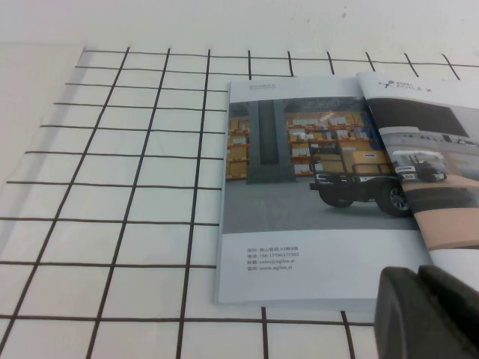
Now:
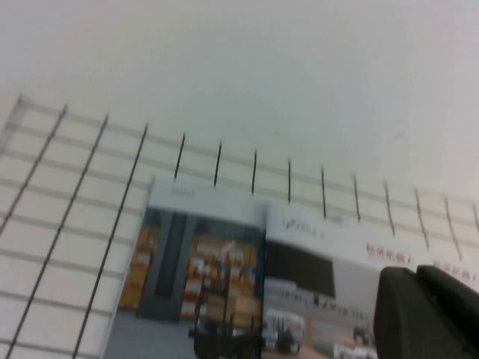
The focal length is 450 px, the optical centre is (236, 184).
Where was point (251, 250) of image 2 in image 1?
[353, 115]
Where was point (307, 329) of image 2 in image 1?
[448, 161]
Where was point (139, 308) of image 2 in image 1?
[248, 176]
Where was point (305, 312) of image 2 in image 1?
[439, 148]
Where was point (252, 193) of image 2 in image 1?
[335, 74]
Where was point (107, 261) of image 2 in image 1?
[203, 147]
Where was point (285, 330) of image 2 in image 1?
[421, 163]
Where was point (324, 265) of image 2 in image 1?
[442, 112]
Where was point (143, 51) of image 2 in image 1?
out of view
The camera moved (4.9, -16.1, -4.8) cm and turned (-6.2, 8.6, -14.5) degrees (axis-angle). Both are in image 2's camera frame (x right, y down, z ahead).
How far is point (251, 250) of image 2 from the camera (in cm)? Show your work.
Match in image 1: (353, 115)
Lens distortion: small
With the camera's turn undone = (353, 115) rotated by (6.2, -8.6, 14.5) degrees = (305, 90)
Shift in y = 90 - 250 = -160 px
Pixels from centre = 90 - 184 = -94 px
Depth = (focal length * move down - pixels from centre * move ahead) / shift = (450 * (-16.1) - (-94) * (-4.8)) / (-160) = (-7245 - 451.2) / (-160) = -7696.2 / (-160) = 48.1 cm
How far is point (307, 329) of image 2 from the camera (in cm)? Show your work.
Match in image 1: (448, 161)
Lens distortion: small
With the camera's turn undone = (448, 161) rotated by (6.2, -8.6, 14.5) degrees = (377, 158)
Shift in y = 158 - 329 = -171 px
Pixels from centre = 158 - 184 = -26 px
Depth = (focal length * move down - pixels from centre * move ahead) / shift = (450 * (-16.1) - (-26) * (-4.8)) / (-171) = (-7245 - 124.8) / (-171) = -7369.8 / (-171) = 43.1 cm
